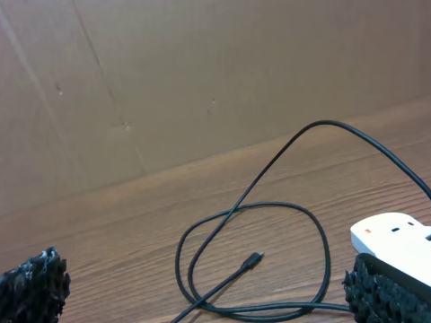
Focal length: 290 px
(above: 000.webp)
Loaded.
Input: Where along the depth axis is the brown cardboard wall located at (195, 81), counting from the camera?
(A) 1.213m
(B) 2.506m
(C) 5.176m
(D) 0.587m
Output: D
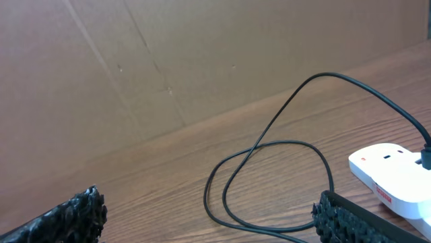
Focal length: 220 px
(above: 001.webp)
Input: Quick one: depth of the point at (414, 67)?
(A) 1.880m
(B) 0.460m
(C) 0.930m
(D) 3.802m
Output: B
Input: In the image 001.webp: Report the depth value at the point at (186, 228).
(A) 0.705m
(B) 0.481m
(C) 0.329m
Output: C
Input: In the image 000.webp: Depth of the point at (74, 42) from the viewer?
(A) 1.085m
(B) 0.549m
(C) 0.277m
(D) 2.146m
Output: B
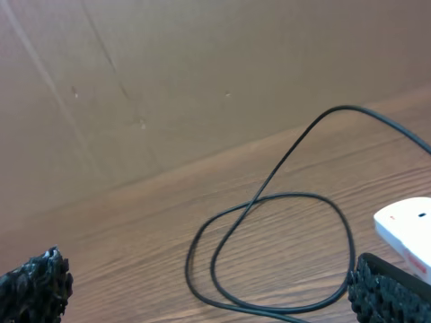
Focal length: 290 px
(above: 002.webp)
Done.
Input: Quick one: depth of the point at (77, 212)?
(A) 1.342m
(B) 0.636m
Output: B
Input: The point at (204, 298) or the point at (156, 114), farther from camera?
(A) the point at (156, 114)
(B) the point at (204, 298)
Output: A
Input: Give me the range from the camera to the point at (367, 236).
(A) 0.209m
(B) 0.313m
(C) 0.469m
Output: B
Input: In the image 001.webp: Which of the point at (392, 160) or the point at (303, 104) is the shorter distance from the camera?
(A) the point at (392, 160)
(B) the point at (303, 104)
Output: A
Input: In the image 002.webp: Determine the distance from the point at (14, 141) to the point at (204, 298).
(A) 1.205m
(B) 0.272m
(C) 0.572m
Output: C
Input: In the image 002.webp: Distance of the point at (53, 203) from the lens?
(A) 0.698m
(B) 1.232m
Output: A
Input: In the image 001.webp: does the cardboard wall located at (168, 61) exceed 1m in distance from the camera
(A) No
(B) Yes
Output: A
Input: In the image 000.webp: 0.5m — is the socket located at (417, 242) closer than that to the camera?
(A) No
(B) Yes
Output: B
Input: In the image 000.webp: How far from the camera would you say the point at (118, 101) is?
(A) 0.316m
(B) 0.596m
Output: B
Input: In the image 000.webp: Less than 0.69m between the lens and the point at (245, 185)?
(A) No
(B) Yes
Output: B
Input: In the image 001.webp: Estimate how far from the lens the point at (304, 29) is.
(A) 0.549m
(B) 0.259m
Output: A
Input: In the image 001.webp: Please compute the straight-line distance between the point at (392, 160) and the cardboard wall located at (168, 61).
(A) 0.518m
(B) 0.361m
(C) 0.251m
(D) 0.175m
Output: A
